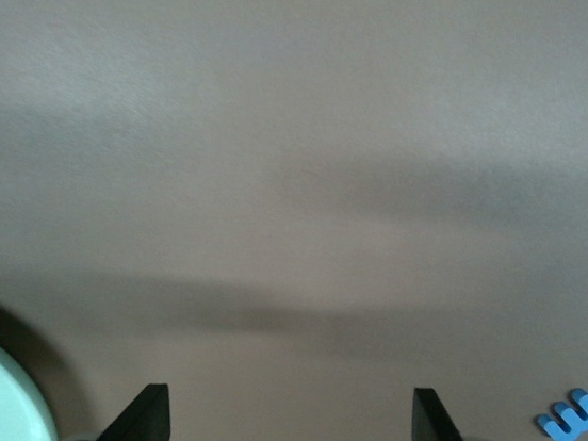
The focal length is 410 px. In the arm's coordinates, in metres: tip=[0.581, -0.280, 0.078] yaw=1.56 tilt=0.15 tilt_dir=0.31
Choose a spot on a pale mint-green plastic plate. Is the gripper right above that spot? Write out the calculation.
Pale mint-green plastic plate: pixel (14, 428)
Going straight down, the gripper lands at: (292, 323)
Error right in the picture: about -0.171 m
Error up in the picture: about -0.060 m
Picture right, in the arm's axes = (cos(yaw), sin(yaw)) = (cos(1.56), sin(1.56)) = (0.011, 1.000)
Picture up, in the arm's axes = (-sin(yaw), cos(yaw)) = (-1.000, 0.011)
Move = error right * picture right + error up * picture up = -0.171 * (0.011, 1.000) + (-0.060) * (-1.000, 0.011) = (0.058, -0.172) m
New position = tip + move = (0.581, -0.280) + (0.058, -0.172) = (0.639, -0.452) m
Length of the move = sqrt(0.058^2 + (-0.172)^2) = 0.182 m
Lined up (within 0.02 m)? 0.182 >= 0.02, so no
